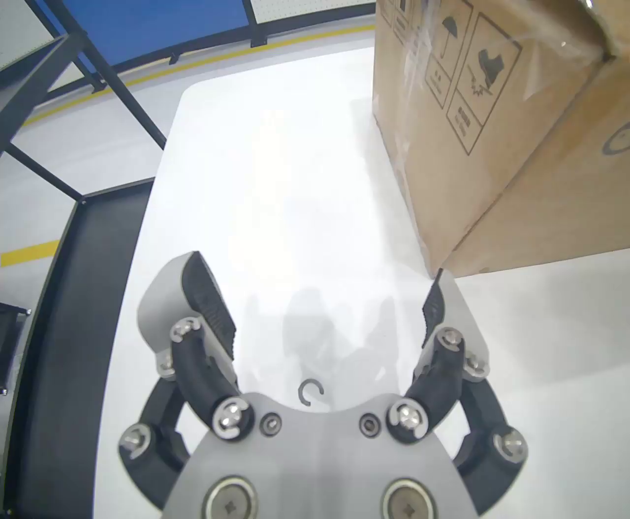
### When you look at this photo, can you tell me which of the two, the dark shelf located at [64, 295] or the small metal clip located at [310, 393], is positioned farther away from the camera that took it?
the dark shelf

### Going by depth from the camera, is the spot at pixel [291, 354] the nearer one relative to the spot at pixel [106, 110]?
yes

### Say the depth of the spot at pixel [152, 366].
7.4 inches

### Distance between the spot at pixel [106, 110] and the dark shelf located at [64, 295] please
73.3 inches

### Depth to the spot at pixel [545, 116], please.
2.6 inches

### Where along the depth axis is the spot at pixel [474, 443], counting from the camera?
2.6 inches

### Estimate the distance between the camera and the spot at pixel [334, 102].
12.3 inches

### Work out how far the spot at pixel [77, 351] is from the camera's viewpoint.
16.0 inches

